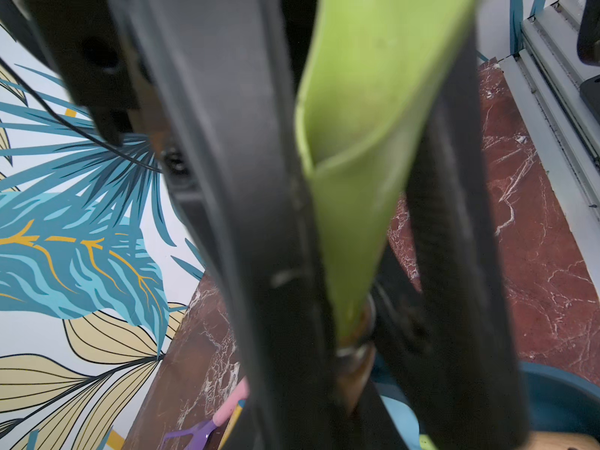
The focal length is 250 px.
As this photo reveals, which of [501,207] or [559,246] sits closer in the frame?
[559,246]

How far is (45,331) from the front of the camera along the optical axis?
0.469 metres

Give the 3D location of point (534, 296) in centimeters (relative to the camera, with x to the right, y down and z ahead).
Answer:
(21.7, 6.2, 22.2)

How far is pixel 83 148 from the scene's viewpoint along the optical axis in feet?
1.868

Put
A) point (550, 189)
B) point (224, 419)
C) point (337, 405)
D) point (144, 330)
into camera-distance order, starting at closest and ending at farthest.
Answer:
point (337, 405), point (550, 189), point (224, 419), point (144, 330)

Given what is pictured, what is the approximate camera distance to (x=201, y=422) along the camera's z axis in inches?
15.77

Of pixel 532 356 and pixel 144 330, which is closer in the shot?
pixel 532 356

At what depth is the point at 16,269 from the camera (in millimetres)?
462

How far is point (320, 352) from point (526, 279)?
294mm

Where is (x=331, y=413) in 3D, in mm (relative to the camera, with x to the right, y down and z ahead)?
(5, 28, 40)

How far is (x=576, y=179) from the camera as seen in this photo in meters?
0.260

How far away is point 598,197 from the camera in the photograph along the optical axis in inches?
9.56

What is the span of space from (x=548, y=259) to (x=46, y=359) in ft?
2.437

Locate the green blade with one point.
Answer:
(356, 156)

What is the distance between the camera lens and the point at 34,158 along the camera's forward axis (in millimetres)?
511

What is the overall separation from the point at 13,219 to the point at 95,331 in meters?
0.235

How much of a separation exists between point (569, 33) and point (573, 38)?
0.018 meters

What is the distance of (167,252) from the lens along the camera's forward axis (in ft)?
2.117
